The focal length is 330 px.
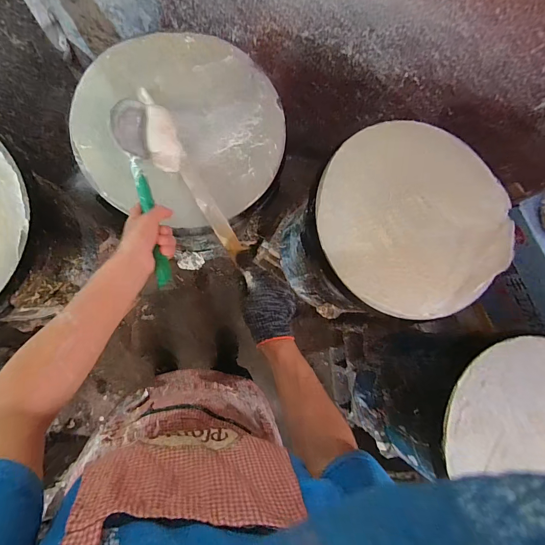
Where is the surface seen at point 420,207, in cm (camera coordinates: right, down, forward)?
(27.9, -12.6, 66.4)

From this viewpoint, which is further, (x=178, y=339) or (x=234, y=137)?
(x=178, y=339)

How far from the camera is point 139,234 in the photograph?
0.408m

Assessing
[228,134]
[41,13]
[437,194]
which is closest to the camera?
[228,134]

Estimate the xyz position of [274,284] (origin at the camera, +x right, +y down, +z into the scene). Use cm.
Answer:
(0.0, 1.9, 52.1)

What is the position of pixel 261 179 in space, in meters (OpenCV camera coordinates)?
(-0.024, -0.174, 0.616)

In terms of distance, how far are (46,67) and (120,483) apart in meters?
1.197

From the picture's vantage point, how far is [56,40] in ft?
3.377

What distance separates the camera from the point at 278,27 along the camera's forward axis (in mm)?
878

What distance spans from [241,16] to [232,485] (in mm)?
1029

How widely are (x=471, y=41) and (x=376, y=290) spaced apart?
692mm

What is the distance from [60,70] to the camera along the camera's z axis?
0.999 m

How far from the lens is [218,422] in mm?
487

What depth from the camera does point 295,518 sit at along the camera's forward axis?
0.916 feet

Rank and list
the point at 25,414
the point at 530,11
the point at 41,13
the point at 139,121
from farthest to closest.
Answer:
the point at 41,13 → the point at 530,11 → the point at 139,121 → the point at 25,414

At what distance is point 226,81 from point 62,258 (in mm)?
506

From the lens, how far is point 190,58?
61.8 centimetres

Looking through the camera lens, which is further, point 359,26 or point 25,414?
point 359,26

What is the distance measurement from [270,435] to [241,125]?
1.813 ft

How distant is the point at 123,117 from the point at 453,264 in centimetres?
64.3

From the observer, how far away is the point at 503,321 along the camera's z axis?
969 mm

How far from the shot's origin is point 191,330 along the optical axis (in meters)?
1.365

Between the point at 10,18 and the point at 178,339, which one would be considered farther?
the point at 178,339
